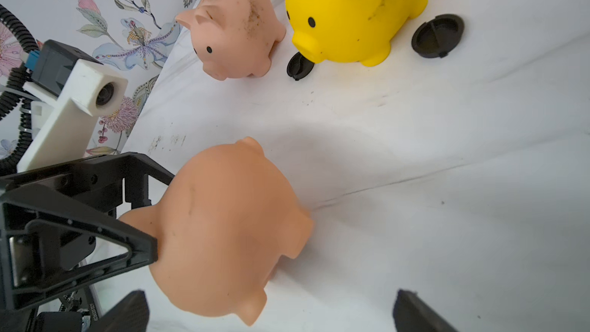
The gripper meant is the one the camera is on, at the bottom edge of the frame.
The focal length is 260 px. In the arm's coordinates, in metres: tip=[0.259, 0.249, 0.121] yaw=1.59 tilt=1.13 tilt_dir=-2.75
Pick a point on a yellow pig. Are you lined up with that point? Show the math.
Yellow pig: pixel (353, 3)
Going straight down, the gripper lands at: (371, 317)
Error right in the image ≈ 0.050 m, after correcting for the viewing angle (in raw pixels, the point is left of the landing spot)
Error up in the image ≈ 0.176 m
Image right, in the arm's axes = (cos(yaw), sin(yaw)) = (cos(1.59), sin(1.59)) = (-0.019, 1.000)
Image up, in the arm's axes = (-sin(yaw), cos(yaw)) = (-1.000, -0.019)
Move = error right × image right + error up × image up = 0.050 × (-0.019, 1.000) + 0.176 × (-1.000, -0.019) = (-0.177, 0.047) m
Goal = tip + move = (0.259, 0.249) + (-0.177, 0.047) = (0.082, 0.296) m
Length of the move = √((-0.177)² + 0.047²) = 0.183 m
Lined up (within 0.02 m)? 0.183 ≥ 0.02, so no
